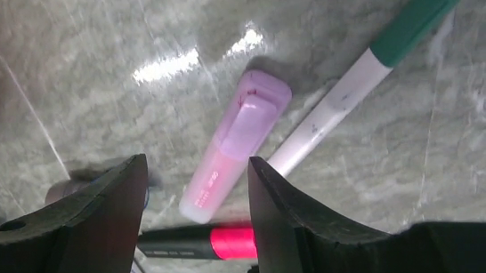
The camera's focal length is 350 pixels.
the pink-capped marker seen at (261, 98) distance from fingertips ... 4.0 cm.
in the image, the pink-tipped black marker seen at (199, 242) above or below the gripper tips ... Below.
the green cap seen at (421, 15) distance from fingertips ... 10.1 cm.
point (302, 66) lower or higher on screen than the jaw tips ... Higher.
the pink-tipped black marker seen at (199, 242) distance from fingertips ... 11.5 cm.
